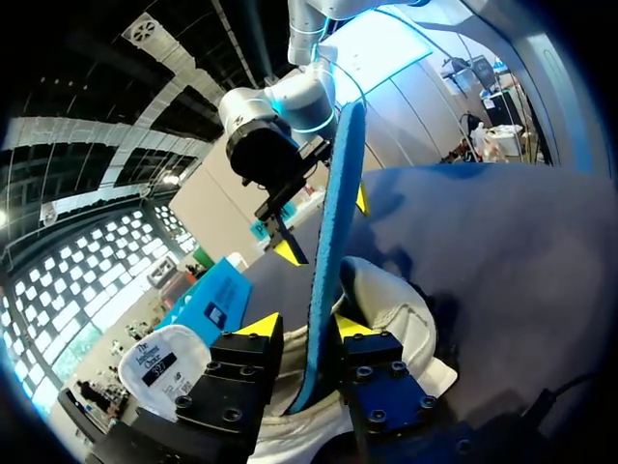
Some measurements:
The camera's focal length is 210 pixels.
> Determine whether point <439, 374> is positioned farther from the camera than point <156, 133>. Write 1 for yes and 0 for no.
0
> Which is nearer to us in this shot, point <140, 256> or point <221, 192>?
point <221, 192>
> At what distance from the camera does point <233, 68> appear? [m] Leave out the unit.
4.33
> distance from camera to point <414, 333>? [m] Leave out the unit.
0.10
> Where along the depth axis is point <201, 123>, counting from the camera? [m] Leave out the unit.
5.71
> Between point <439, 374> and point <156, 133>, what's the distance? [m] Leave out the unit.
7.24
